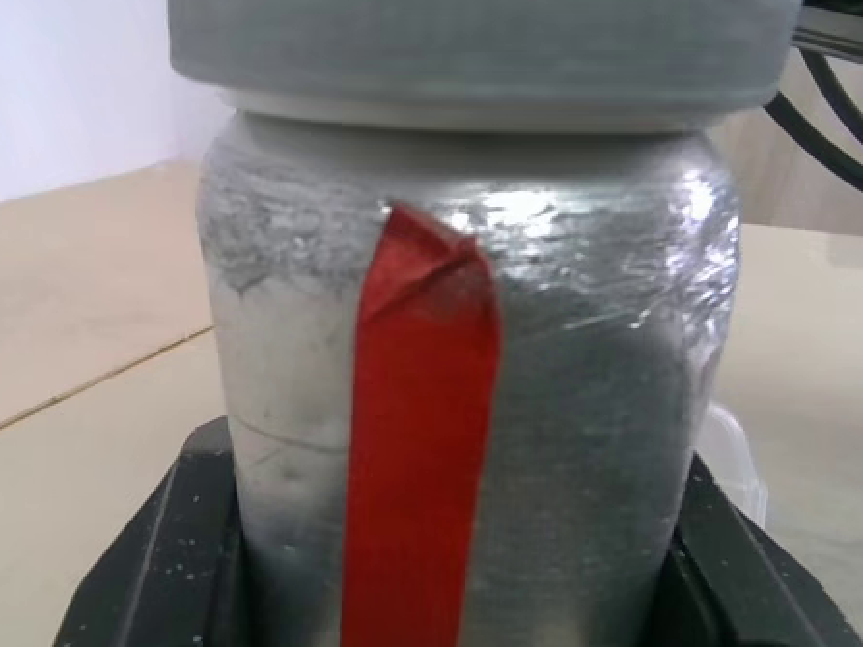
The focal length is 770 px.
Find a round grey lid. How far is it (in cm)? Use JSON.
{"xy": [520, 35], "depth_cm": 5.3}
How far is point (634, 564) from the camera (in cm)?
6.4
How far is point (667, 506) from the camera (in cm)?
6.4
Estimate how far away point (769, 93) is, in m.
0.057
